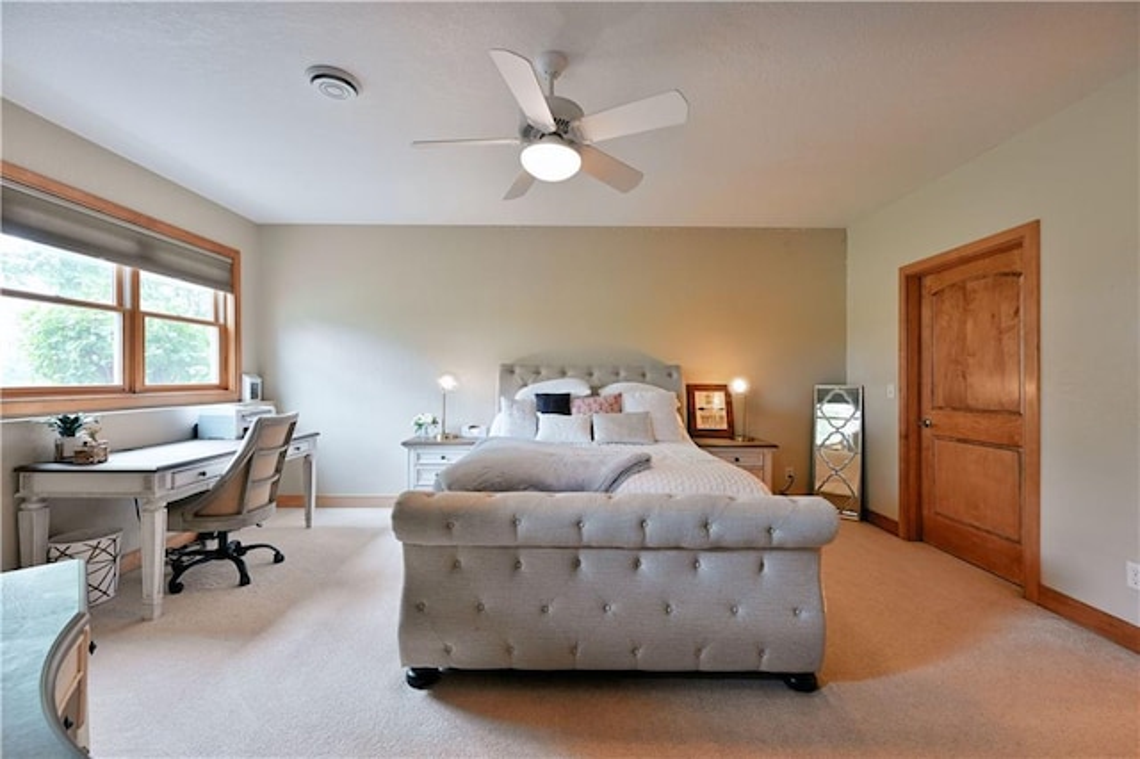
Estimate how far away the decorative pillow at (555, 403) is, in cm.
401.2
